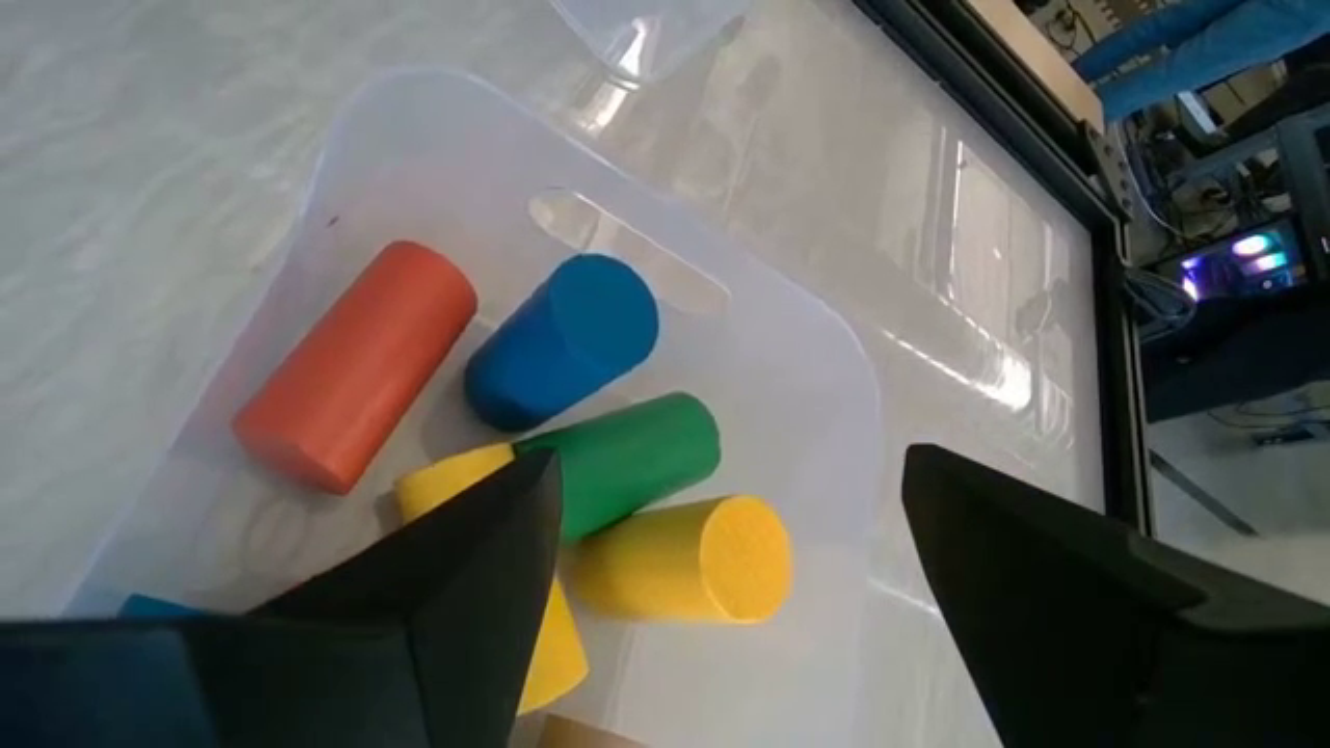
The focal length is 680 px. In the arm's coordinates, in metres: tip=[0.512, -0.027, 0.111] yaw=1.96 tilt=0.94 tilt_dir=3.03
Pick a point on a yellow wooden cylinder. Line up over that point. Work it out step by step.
Yellow wooden cylinder: at (682, 562)
Spot straight below the gripper: (489, 573)
Offset right in the picture ≈ 0.025 m
Offset up in the picture ≈ -0.003 m
Picture right, in the arm's axes = (cos(yaw), sin(yaw)) = (cos(1.96), sin(1.96)) = (-0.379, 0.925)
Picture up, in the arm's axes = (-sin(yaw), cos(yaw)) = (-0.925, -0.379)
Move = offset right * picture right + offset up * picture up = 0.025 * (-0.379, 0.925) + (-0.003) * (-0.925, -0.379) = (-0.007, 0.024) m
New position = tip + move = (0.512, -0.027) + (-0.007, 0.024) = (0.505, -0.003) m
Length of the move = sqrt((-0.007)^2 + 0.024^2) = 0.025 m
Lined up before moving (within 0.02 m)? 0.025 >= 0.02, so no
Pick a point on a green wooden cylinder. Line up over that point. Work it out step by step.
Green wooden cylinder: at (632, 462)
Spot straight below the gripper: (489, 573)
Offset right in the picture ≈ 0.024 m
Offset up in the picture ≈ 0.028 m
Picture right, in the arm's axes = (cos(yaw), sin(yaw)) = (cos(1.96), sin(1.96)) = (-0.379, 0.925)
Picture up, in the arm's axes = (-sin(yaw), cos(yaw)) = (-0.925, -0.379)
Move = offset right * picture right + offset up * picture up = 0.024 * (-0.379, 0.925) + 0.028 * (-0.925, -0.379) = (-0.035, 0.012) m
New position = tip + move = (0.512, -0.027) + (-0.035, 0.012) = (0.477, -0.015) m
Length of the move = sqrt((-0.035)^2 + 0.012^2) = 0.037 m
Lined up before moving (within 0.02 m)? 0.037 >= 0.02, so no
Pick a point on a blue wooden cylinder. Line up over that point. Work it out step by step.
Blue wooden cylinder: at (562, 341)
Spot straight below the gripper: (489, 573)
Offset right in the picture ≈ -0.012 m, ignoring height (the point only appears right of the landing spot because of the viewpoint)
Offset up in the picture ≈ 0.042 m
Picture right, in the arm's axes = (cos(yaw), sin(yaw)) = (cos(1.96), sin(1.96)) = (-0.379, 0.925)
Picture up, in the arm's axes = (-sin(yaw), cos(yaw)) = (-0.925, -0.379)
Move = offset right * picture right + offset up * picture up = -0.012 * (-0.379, 0.925) + 0.042 * (-0.925, -0.379) = (-0.034, -0.027) m
New position = tip + move = (0.512, -0.027) + (-0.034, -0.027) = (0.478, -0.054) m
Length of the move = sqrt((-0.034)^2 + (-0.027)^2) = 0.043 m
Lined up before moving (within 0.02 m)? 0.043 >= 0.02, so no
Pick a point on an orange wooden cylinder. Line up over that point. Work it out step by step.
Orange wooden cylinder: at (356, 364)
Spot straight below the gripper: (489, 573)
Offset right in the picture ≈ -0.049 m
Offset up in the picture ≈ 0.038 m
Picture right, in the arm's axes = (cos(yaw), sin(yaw)) = (cos(1.96), sin(1.96)) = (-0.379, 0.925)
Picture up, in the arm's axes = (-sin(yaw), cos(yaw)) = (-0.925, -0.379)
Move = offset right * picture right + offset up * picture up = -0.049 * (-0.379, 0.925) + 0.038 * (-0.925, -0.379) = (-0.017, -0.060) m
New position = tip + move = (0.512, -0.027) + (-0.017, -0.060) = (0.495, -0.087) m
Length of the move = sqrt((-0.017)^2 + (-0.060)^2) = 0.062 m
Lined up before moving (within 0.02 m)? 0.062 >= 0.02, so no
